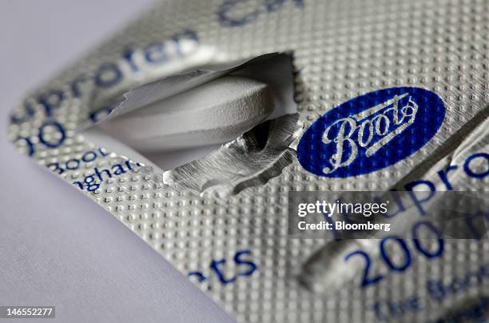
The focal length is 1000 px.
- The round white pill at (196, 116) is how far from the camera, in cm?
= 6.4
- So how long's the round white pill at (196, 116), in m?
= 0.011
